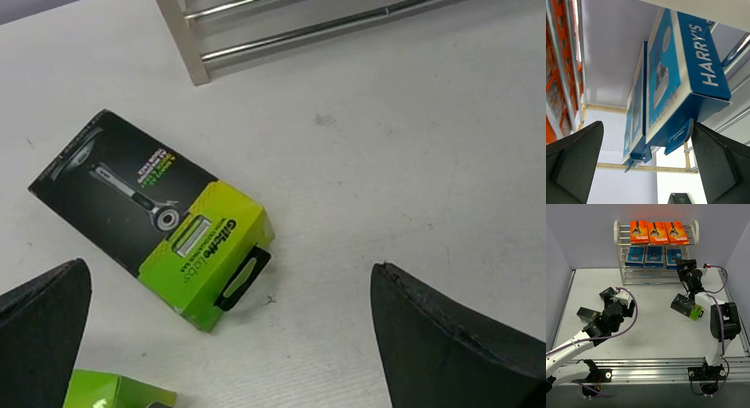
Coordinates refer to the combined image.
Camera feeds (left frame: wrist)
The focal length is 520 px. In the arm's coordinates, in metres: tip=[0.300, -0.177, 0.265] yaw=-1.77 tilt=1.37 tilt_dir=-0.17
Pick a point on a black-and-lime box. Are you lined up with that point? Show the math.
Black-and-lime box: at (153, 212)
Spot straight below the gripper: (309, 398)
Offset right in the picture ≈ -0.108 m
Offset up in the picture ≈ 0.128 m
Picture right, in the arm's axes = (cos(yaw), sin(yaw)) = (cos(-1.77), sin(-1.77)) = (-0.198, -0.980)
Picture up, in the arm's axes = (-sin(yaw), cos(yaw)) = (0.980, -0.198)
Move = offset right · picture right + offset up · picture up = -0.108 · (-0.198, -0.980) + 0.128 · (0.980, -0.198) = (0.147, 0.080) m
Goal = tip + move = (0.300, -0.177) + (0.147, 0.080) = (0.447, -0.097) m
Length of the move = √(0.147² + 0.080²) = 0.167 m
Lined up (within 0.02 m)? 0.167 ≥ 0.02, so no
